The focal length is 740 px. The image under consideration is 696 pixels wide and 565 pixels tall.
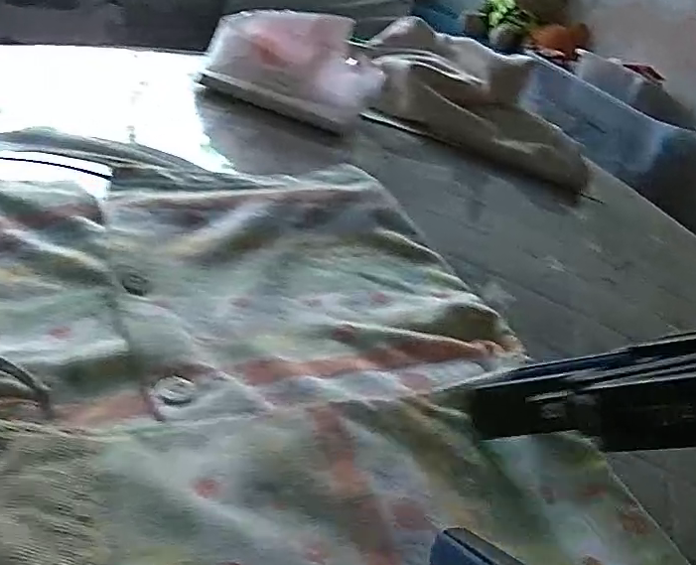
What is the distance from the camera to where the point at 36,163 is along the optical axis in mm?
375

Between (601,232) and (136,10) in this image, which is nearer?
(601,232)

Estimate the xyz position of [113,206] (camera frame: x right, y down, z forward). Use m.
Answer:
(-0.115, -0.039, 0.348)

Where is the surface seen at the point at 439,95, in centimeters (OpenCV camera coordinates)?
(8.4, -16.4, 63.1)

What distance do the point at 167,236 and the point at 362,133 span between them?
27.2 cm

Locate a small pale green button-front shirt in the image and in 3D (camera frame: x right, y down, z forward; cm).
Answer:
(195,372), at (-5.5, 3.2, 25.8)

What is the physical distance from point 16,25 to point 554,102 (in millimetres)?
1351

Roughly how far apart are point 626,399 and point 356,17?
2050 mm

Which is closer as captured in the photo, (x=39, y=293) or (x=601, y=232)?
(x=39, y=293)

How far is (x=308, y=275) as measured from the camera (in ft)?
1.133

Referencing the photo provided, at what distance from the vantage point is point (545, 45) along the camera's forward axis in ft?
6.554

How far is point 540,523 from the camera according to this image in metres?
0.241

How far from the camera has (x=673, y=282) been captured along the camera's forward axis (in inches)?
21.03

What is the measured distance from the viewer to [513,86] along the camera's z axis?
67.8cm

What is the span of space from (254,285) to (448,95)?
1.266ft

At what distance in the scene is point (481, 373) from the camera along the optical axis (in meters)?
0.308

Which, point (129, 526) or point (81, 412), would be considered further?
point (81, 412)

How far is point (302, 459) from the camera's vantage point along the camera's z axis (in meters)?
0.226
